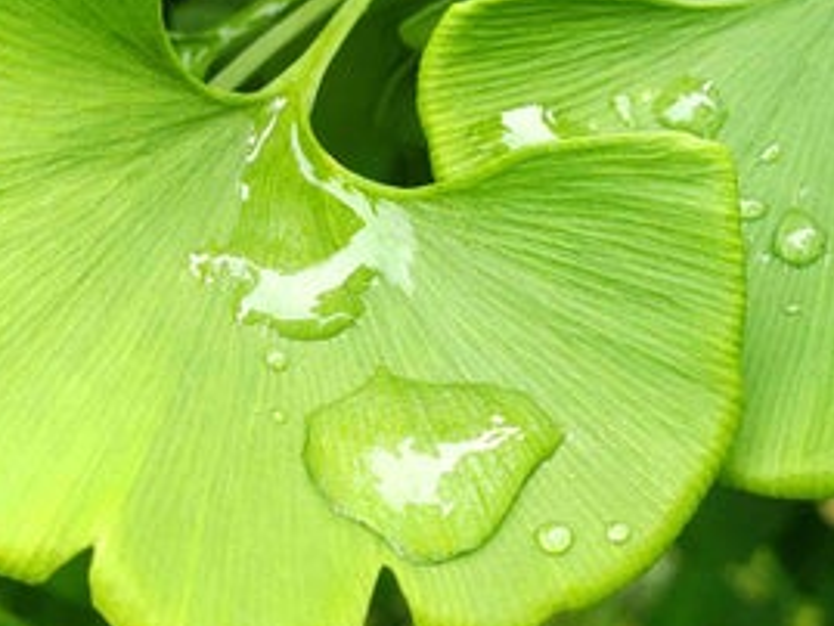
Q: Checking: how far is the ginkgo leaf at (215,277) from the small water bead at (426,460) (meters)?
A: 0.018 m
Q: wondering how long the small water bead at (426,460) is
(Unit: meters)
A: 0.016 m
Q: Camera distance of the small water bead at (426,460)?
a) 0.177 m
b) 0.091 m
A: a
